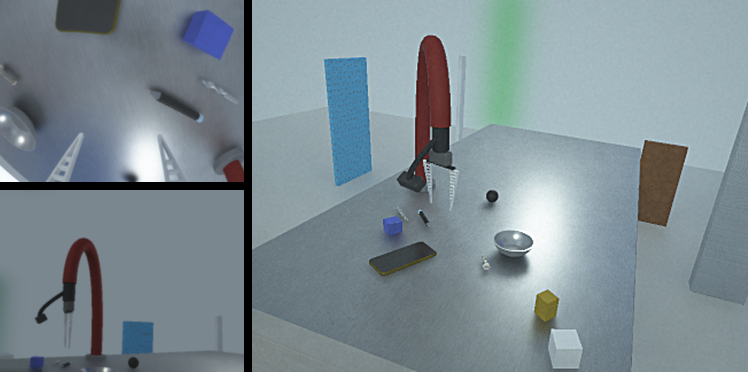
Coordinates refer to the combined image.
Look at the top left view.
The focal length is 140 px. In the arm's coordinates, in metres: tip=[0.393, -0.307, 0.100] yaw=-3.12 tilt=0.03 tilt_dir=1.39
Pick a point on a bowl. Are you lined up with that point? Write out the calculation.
Bowl: at (16, 127)
Spot straight below the gripper: (123, 95)
Gap right in the picture ≈ -0.224 m
Gap up in the picture ≈ -0.065 m
Picture right, in the arm's axes = (cos(yaw), sin(yaw)) = (cos(-3.12), sin(-3.12)) = (-1.000, -0.022)
Picture up, in the arm's axes = (-sin(yaw), cos(yaw)) = (0.022, -1.000)
Move = gap right × picture right + gap up × picture up = -0.224 × (-1.000, -0.022) + (-0.065) × (0.022, -1.000) = (0.223, 0.070) m
Goal = tip + move = (0.393, -0.307) + (0.223, 0.070) = (0.616, -0.237) m
Distance to move = √(0.223² + 0.070²) = 0.234 m
Lined up (within 0.02 m)? 0.234 ≥ 0.02, so no
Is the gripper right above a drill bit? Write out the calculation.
Drill bit: at (220, 91)
Spot straight below the gripper: (123, 95)
Gap right in the picture ≈ 0.130 m
Gap up in the picture ≈ 0.012 m
Picture right, in the arm's axes = (cos(yaw), sin(yaw)) = (cos(-3.12), sin(-3.12)) = (-1.000, -0.022)
Picture up, in the arm's axes = (-sin(yaw), cos(yaw)) = (0.022, -1.000)
Move = gap right × picture right + gap up × picture up = 0.130 × (-1.000, -0.022) + 0.012 × (0.022, -1.000) = (-0.130, -0.015) m
Goal = tip + move = (0.393, -0.307) + (-0.130, -0.015) = (0.263, -0.322) m
Distance to move = √((-0.130)² + (-0.015)²) = 0.131 m
Lined up (within 0.02 m)? 0.131 ≥ 0.02, so no
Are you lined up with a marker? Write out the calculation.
Marker: at (176, 105)
Spot straight below the gripper: (123, 95)
Gap right in the picture ≈ 0.065 m
Gap up in the picture ≈ -0.007 m
Picture right, in the arm's axes = (cos(yaw), sin(yaw)) = (cos(-3.12), sin(-3.12)) = (-1.000, -0.022)
Picture up, in the arm's axes = (-sin(yaw), cos(yaw)) = (0.022, -1.000)
Move = gap right × picture right + gap up × picture up = 0.065 × (-1.000, -0.022) + (-0.007) × (0.022, -1.000) = (-0.065, 0.006) m
Goal = tip + move = (0.393, -0.307) + (-0.065, 0.006) = (0.328, -0.301) m
Distance to move = √((-0.065)² + 0.006²) = 0.065 m
Lined up (within 0.02 m)? 0.065 ≥ 0.02, so no
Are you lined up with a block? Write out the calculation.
Block: at (208, 33)
Spot straight below the gripper: (123, 95)
Gap right in the picture ≈ 0.080 m
Gap up in the picture ≈ 0.083 m
Picture right, in the arm's axes = (cos(yaw), sin(yaw)) = (cos(-3.12), sin(-3.12)) = (-1.000, -0.022)
Picture up, in the arm's axes = (-sin(yaw), cos(yaw)) = (0.022, -1.000)
Move = gap right × picture right + gap up × picture up = 0.080 × (-1.000, -0.022) + 0.083 × (0.022, -1.000) = (-0.078, -0.085) m
Goal = tip + move = (0.393, -0.307) + (-0.078, -0.085) = (0.315, -0.392) m
Distance to move = √((-0.078)² + (-0.085)²) = 0.115 m
Lined up (within 0.02 m)? 0.115 ≥ 0.02, so no
